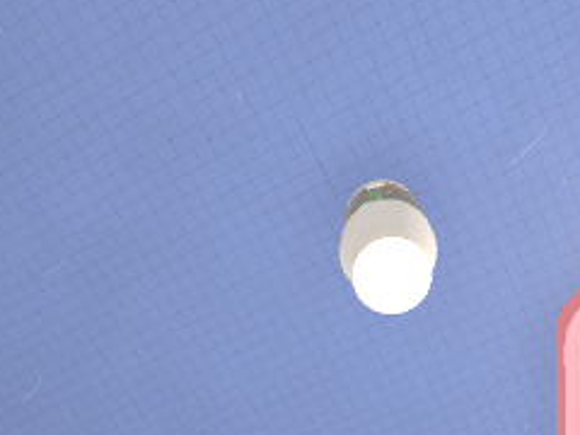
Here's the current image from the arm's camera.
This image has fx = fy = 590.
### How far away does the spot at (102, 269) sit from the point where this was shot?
38.0 centimeters

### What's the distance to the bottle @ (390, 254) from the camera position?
21.9 centimeters

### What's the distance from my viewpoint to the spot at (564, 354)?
33.5 centimeters

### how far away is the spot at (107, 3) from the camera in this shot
35.3 centimeters

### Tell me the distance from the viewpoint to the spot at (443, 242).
35.1 centimeters

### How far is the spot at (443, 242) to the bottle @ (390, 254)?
14.3 centimeters

